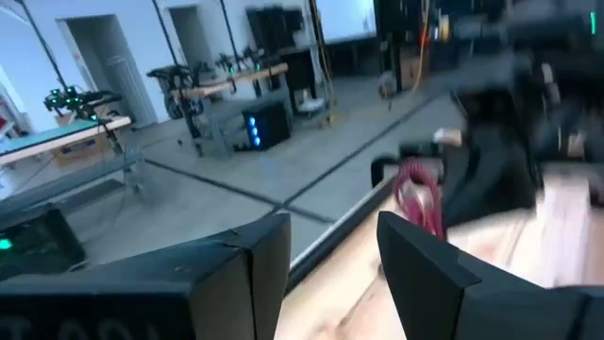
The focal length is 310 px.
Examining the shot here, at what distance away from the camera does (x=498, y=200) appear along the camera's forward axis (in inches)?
8.96

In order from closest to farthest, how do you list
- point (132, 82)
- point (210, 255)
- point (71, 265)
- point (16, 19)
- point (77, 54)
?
point (210, 255), point (71, 265), point (16, 19), point (77, 54), point (132, 82)

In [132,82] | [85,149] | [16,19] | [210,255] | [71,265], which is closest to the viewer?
[210,255]

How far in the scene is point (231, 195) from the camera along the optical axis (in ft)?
9.130

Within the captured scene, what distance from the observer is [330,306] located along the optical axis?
1.438 ft

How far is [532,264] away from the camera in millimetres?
432

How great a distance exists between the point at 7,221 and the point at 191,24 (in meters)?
3.511

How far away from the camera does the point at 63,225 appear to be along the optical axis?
6.886 feet

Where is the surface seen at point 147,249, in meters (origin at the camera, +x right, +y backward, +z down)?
(-1.161, -2.240, 0.564)

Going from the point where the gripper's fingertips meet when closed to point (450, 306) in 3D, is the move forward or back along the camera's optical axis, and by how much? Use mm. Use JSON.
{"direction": "back", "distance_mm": 49}

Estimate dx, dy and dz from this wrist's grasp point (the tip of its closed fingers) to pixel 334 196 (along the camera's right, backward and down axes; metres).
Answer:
(0.221, -2.300, 0.167)

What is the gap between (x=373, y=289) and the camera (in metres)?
0.449

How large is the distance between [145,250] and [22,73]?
2.955 m

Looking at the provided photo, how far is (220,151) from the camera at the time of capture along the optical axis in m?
3.684

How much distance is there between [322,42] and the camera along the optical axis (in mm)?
4424

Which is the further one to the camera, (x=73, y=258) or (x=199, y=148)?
(x=199, y=148)

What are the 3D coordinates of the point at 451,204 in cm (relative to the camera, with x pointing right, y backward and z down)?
(10.8, -22.5, 2.3)

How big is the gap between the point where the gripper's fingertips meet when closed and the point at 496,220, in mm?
183

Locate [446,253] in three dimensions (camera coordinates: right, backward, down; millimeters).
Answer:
(33, -71, 19)

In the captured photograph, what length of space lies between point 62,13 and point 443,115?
5.443m

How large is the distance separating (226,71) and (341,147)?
1.793 metres

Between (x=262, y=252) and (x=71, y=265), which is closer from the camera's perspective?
(x=262, y=252)

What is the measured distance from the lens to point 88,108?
2.613 metres

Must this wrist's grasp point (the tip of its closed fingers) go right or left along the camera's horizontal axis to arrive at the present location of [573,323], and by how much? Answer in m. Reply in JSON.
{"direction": "right", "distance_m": 0.021}

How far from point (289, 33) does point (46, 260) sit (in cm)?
364.5

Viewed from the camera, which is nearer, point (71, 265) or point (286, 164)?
point (71, 265)

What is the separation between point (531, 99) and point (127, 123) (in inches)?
109.25
